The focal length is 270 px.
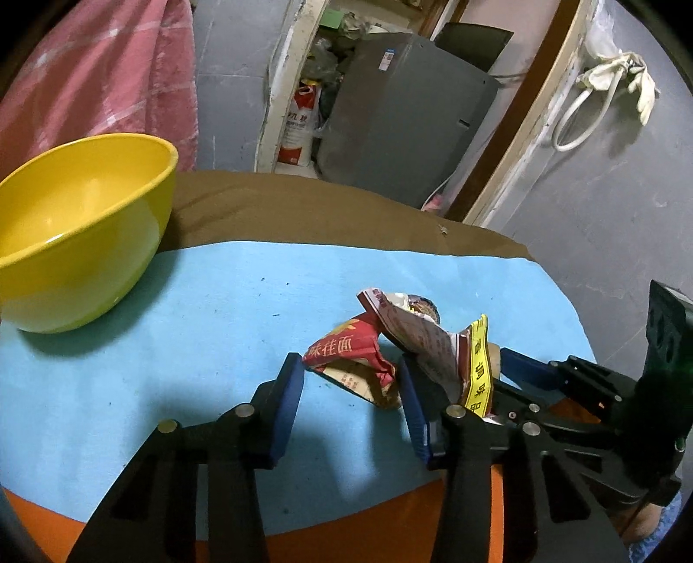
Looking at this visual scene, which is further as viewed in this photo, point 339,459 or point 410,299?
point 410,299

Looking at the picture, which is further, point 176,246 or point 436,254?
point 436,254

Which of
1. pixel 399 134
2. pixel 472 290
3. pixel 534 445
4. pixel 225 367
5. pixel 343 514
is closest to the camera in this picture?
pixel 534 445

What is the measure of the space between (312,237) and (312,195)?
52 millimetres

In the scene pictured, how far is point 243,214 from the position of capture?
167mm

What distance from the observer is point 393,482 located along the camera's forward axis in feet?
0.30

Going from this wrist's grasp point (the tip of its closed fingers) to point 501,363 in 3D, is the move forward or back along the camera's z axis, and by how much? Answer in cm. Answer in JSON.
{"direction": "forward", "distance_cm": 3.1}

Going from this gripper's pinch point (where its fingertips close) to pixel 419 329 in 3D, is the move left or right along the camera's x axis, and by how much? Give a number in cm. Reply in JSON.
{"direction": "right", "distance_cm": 3.0}

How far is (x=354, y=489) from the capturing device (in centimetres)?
8.7

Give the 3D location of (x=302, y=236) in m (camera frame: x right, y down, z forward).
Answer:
(-0.029, -0.036, 0.169)

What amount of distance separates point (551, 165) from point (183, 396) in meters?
1.04

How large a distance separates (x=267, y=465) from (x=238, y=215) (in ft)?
0.50

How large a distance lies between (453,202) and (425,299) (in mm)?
904

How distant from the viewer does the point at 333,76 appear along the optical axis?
3.521ft

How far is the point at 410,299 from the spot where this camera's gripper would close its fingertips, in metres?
0.06

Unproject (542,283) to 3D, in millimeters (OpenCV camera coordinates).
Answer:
(208, -10, 228)

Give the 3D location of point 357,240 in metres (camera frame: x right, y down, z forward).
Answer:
(0.007, -0.036, 0.184)

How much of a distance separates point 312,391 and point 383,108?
0.99 m

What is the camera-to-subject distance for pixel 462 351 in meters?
0.10

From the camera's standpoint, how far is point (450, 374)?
108 millimetres

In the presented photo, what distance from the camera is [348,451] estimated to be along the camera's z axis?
3.85 inches

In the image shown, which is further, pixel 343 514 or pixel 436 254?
pixel 436 254

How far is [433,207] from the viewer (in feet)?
3.74

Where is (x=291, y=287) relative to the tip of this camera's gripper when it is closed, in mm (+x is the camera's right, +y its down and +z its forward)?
(-31, -37, 12)

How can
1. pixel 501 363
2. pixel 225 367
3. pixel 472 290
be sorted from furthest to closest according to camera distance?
pixel 472 290
pixel 501 363
pixel 225 367

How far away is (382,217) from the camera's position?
21.2 cm

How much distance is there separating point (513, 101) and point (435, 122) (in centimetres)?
35.2
